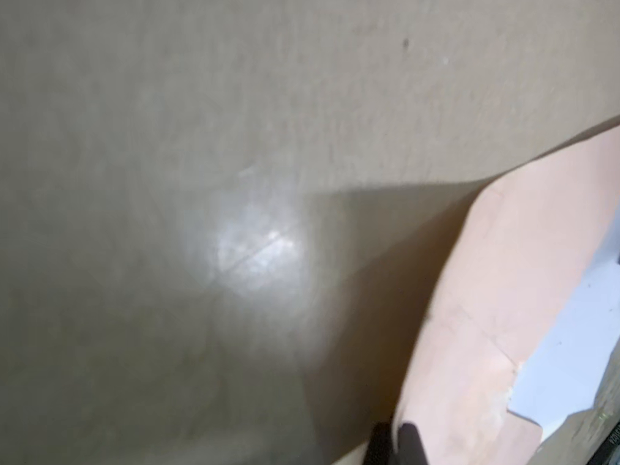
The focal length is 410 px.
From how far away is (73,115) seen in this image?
0.045 meters

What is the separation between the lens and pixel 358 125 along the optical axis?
0.061 m

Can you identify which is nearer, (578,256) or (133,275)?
(133,275)

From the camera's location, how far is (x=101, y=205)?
49 millimetres

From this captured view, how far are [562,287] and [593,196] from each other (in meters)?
0.031

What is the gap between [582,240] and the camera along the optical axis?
11.9cm

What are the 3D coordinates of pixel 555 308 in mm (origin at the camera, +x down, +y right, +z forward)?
(24, 83, 127)

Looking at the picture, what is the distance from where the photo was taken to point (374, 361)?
0.088 metres

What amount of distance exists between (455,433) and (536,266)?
5.3 centimetres

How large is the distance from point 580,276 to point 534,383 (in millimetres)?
44

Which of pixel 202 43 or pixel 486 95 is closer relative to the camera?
pixel 202 43

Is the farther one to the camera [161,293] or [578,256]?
[578,256]

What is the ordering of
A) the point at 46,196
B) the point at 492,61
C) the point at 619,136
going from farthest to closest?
the point at 619,136, the point at 492,61, the point at 46,196

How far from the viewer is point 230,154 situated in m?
0.054

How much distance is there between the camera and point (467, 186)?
8.1 cm

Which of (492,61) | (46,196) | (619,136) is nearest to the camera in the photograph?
(46,196)

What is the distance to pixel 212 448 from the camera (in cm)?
7.4

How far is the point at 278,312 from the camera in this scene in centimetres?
6.9

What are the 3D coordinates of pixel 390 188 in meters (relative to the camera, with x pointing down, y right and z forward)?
(-0.007, 0.014, 0.070)

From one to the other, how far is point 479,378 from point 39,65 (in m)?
0.117

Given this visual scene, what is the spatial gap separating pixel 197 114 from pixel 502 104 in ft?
0.191

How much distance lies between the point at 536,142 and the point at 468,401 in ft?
0.240

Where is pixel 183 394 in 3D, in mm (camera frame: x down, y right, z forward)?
(22, -17, 66)
